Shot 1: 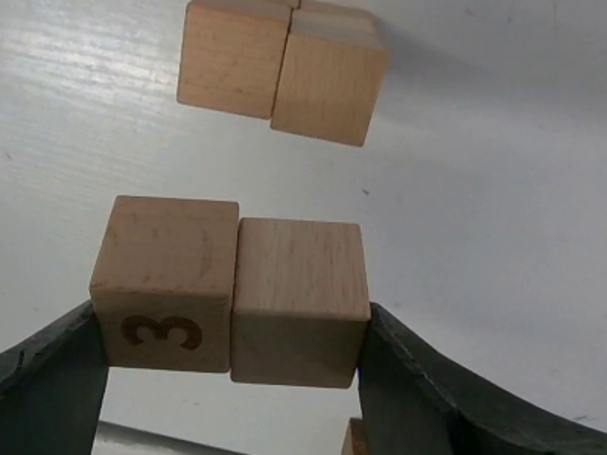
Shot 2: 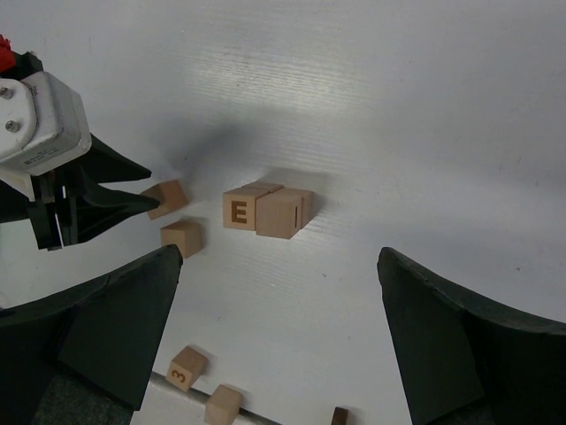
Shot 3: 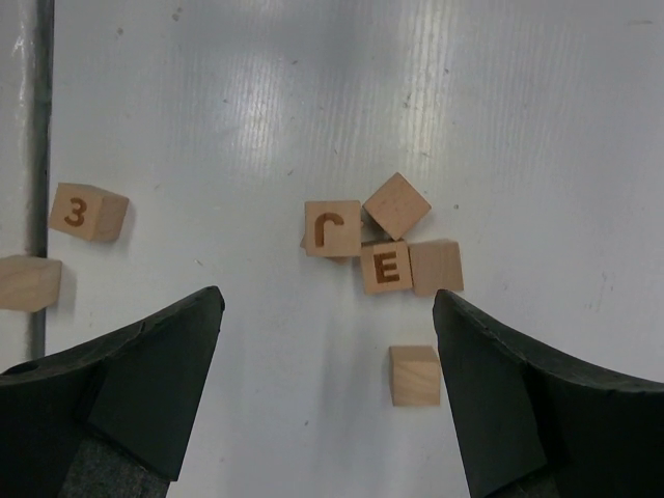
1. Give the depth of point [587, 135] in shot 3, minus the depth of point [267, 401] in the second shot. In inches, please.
-5.3 inches
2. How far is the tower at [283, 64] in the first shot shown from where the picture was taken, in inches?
approximately 7.0 inches
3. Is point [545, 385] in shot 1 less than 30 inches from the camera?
yes
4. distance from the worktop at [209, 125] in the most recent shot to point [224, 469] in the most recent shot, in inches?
approximately 9.7 inches
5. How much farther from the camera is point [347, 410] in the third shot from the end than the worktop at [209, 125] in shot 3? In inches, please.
3.5 inches
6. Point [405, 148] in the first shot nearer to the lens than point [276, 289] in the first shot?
no
